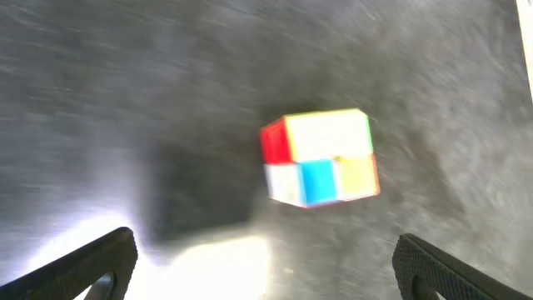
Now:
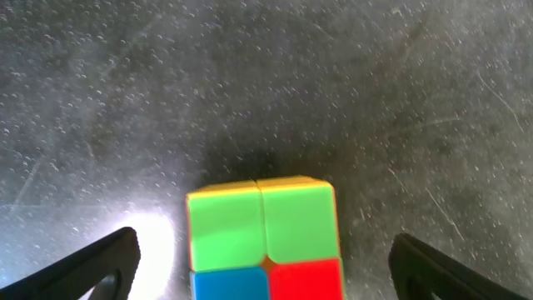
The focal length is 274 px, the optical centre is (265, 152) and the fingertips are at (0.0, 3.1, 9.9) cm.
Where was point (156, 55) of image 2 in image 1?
[218, 36]
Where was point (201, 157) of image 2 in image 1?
[258, 111]
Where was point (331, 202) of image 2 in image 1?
[365, 120]
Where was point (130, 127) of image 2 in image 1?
[206, 89]
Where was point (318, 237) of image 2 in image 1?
[360, 141]
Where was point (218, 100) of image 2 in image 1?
[266, 72]
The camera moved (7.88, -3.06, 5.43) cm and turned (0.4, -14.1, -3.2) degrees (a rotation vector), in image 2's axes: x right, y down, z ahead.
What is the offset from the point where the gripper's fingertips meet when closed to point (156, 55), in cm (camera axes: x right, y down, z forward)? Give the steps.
Match in image 1: (218, 36)
Lens distortion: small
Corrected for the turn = (218, 36) rotated by (-0.4, 14.1, 3.2) degrees = (292, 39)
Parallax in x = 292 − 156 = 136 px
Pixels from centre = 292 − 265 = 27 px
Depth = (focal length × move right − pixels from centre × move ahead) ÷ parallax = (274 × 7.88 − 27 × 5.43) ÷ 136 = (2159.12 − 146.61) ÷ 136 = 2012.51 ÷ 136 = 14.8 cm
Right of the camera = (x − centre x) × depth ÷ focal length = (156 − 265) × 14.8 ÷ 274 = -5.9 cm
Down from the camera = (y − centre y) × depth ÷ focal length = (55 − 152) × 14.8 ÷ 274 = -5.2 cm
From the fingertips = (right, down, depth) − fingertips = (-5.9, -5.2, 14.8) − (0.0, 3.1, 9.9) = (-5.9, -8.3, 4.9) cm
Between the fingers? no
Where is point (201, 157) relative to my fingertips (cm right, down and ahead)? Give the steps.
Match in image 1: (258, 111)
Lens distortion: small
Corrected for the turn = (258, 111) rotated by (-0.4, 14.1, 3.2) degrees = (329, 114)
Parallax in x = 329 − 201 = 128 px
Pixels from centre = 329 − 265 = 64 px
Depth = (focal length × move right − pixels from centre × move ahead) ÷ parallax = (274 × 7.88 − 64 × 5.43) ÷ 128 = (2159.12 − 347.52) ÷ 128 = 1811.6 ÷ 128 = 14.2 cm
Right of the camera = (x − centre x) × depth ÷ focal length = (201 − 265) × 14.2 ÷ 274 = -3.3 cm
Down from the camera = (y − centre y) × depth ÷ focal length = (157 − 152) × 14.2 ÷ 274 = 0.3 cm
From the fingertips = (right, down, depth) − fingertips = (-3.3, 0.3, 14.2) − (0.0, 3.1, 9.9) = (-3.3, -2.8, 4.3) cm
Between the fingers? no
